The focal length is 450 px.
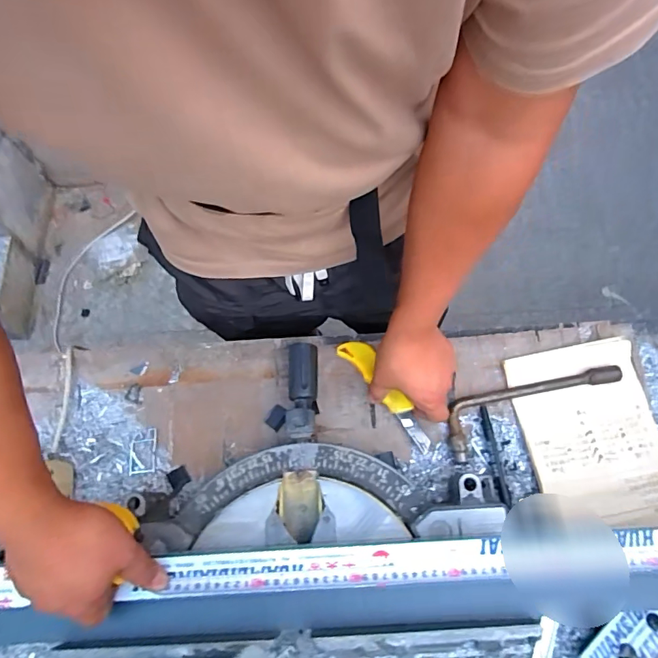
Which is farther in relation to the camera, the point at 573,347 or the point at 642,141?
the point at 642,141

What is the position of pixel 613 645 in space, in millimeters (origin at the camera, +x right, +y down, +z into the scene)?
(332, 369, 497)

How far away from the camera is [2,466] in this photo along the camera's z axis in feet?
1.065

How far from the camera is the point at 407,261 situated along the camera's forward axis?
0.458m

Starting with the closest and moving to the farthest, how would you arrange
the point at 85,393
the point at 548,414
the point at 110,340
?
the point at 548,414 → the point at 85,393 → the point at 110,340

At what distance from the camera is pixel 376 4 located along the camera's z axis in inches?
8.45

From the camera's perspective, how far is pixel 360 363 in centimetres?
63.6

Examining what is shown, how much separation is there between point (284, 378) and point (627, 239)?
133.8cm

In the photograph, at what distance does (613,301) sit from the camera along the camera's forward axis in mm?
1355

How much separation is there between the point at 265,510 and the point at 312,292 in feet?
0.907

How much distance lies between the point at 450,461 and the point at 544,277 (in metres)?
1.041

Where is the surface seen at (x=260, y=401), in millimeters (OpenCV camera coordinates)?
(-95, 104, 646)

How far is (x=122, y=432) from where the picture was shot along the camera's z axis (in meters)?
0.648

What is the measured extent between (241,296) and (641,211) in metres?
1.466

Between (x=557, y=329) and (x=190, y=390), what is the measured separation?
1.760 feet

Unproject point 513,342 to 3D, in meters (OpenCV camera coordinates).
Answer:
(0.266, 0.020, 0.634)

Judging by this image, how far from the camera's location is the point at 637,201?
4.889 feet

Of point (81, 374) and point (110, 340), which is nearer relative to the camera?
point (81, 374)

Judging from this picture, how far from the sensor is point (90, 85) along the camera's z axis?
0.229 m

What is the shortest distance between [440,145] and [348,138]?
92mm

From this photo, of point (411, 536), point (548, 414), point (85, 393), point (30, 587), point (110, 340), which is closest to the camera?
point (30, 587)

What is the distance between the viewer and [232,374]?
662 mm

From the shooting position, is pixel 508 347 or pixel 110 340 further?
pixel 110 340
